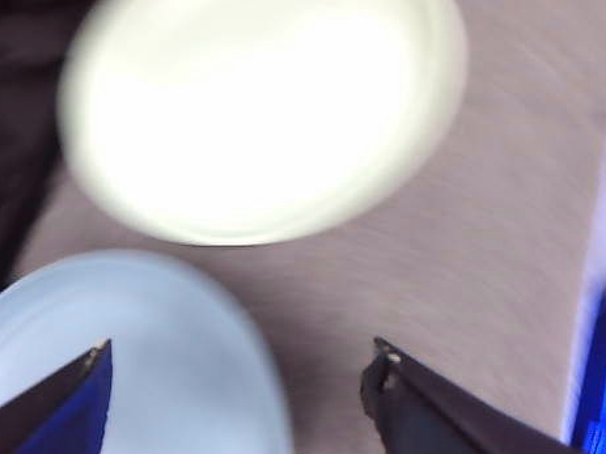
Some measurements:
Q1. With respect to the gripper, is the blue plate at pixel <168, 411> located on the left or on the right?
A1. left

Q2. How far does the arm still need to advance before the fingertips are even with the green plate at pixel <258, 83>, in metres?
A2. 0.227 metres

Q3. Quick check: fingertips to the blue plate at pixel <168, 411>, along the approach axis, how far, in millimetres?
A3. 130 millimetres

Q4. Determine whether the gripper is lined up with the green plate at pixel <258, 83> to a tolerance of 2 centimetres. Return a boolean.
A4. false

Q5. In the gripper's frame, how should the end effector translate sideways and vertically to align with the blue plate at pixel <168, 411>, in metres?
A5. left: 0.036 metres; down: 0.110 metres

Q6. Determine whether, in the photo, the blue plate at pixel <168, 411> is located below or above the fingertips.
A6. below

